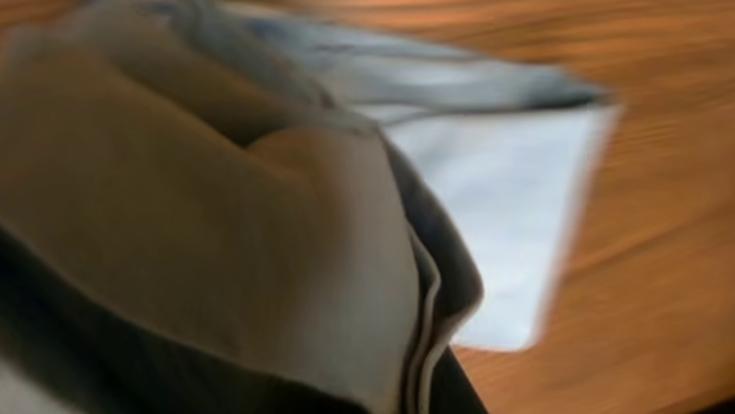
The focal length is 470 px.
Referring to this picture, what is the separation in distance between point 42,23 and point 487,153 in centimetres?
19.8

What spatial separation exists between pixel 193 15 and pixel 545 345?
0.934 ft

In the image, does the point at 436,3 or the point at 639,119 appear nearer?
the point at 436,3

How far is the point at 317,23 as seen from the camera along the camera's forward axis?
202 millimetres

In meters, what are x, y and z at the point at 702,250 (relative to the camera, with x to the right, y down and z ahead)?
(0.231, 0.030, 0.308)

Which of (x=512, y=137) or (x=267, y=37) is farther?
(x=512, y=137)

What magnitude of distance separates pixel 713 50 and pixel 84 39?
0.31 meters

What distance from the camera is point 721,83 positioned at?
0.832 feet

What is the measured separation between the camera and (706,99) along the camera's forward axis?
257mm

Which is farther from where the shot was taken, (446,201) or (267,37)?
(446,201)

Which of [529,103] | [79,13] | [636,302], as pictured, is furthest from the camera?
[636,302]

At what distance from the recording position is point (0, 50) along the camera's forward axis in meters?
0.19

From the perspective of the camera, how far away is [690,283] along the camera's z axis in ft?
1.05

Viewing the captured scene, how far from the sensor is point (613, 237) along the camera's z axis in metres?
0.29

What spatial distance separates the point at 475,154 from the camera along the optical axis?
24.0cm

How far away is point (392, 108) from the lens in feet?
0.73

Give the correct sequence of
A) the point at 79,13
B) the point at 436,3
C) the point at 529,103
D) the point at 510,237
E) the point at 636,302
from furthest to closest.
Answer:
1. the point at 636,302
2. the point at 510,237
3. the point at 529,103
4. the point at 436,3
5. the point at 79,13

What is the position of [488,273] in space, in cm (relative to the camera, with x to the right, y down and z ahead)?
(7.1, 3.9, 27.3)

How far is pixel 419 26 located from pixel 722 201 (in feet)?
0.79

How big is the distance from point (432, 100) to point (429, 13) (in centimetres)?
4.0

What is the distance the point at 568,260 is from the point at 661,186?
0.07 meters

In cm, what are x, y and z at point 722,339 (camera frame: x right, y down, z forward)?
(28.2, 10.6, 35.6)

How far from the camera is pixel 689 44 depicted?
0.24m
